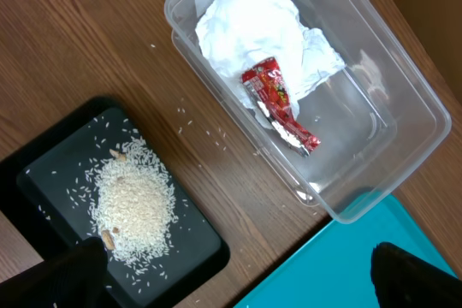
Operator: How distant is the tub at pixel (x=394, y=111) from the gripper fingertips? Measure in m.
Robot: 0.386 meters
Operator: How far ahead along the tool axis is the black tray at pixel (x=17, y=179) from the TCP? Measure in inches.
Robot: 9.3 inches
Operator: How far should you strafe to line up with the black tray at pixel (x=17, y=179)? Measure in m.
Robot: Left 0.292 meters
